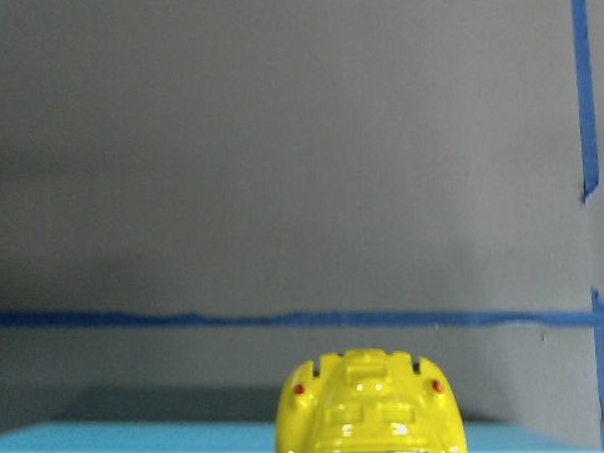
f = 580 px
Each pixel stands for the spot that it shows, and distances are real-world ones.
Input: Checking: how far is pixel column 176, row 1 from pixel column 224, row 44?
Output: 4.4 cm
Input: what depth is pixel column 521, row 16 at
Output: 38.7 cm
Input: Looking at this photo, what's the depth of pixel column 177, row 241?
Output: 37.1 cm
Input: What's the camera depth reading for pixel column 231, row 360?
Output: 36.3 cm
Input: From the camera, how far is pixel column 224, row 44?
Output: 38.6 cm
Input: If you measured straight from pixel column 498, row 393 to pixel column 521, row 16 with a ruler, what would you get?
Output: 25.0 cm
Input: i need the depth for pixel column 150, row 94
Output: 38.2 cm
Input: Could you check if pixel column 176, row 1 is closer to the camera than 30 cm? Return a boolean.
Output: false
